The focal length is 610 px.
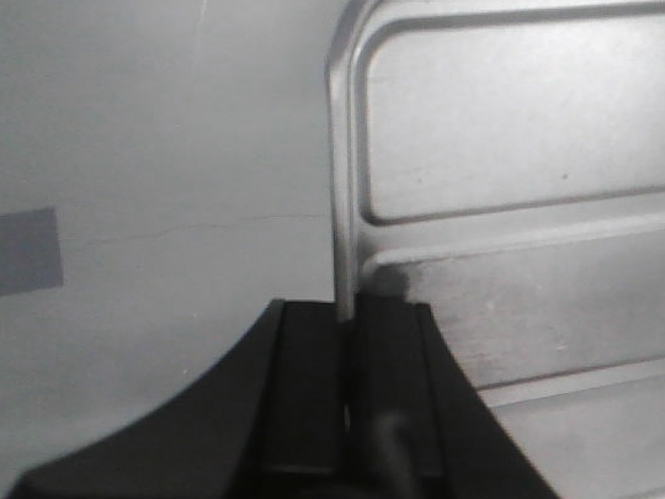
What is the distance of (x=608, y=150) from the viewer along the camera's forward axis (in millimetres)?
138

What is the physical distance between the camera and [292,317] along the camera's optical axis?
0.114m

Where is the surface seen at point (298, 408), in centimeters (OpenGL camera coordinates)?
(-0.5, -2.4, -9.2)

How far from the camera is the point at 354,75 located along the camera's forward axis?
0.119 metres

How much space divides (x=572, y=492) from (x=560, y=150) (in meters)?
0.094

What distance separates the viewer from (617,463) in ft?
0.562

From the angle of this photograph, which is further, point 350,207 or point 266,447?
point 350,207

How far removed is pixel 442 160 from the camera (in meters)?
0.132

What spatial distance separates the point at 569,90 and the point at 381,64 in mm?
43

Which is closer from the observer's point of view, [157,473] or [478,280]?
[157,473]

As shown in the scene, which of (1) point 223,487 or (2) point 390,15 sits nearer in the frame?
(1) point 223,487

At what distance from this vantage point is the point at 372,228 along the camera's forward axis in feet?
0.435

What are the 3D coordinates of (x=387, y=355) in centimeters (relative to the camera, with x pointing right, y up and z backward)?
(0.9, -1.7, -10.2)

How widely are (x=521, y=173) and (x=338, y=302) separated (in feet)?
0.174

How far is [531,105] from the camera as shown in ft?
0.429

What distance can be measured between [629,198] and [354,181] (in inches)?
2.68

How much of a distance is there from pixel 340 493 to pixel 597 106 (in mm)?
101

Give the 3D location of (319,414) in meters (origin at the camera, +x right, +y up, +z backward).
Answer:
(-0.002, -0.024, -0.090)

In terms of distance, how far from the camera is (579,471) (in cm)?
16.9

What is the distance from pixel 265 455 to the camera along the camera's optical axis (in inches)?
3.19

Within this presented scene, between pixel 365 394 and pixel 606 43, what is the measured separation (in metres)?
0.094
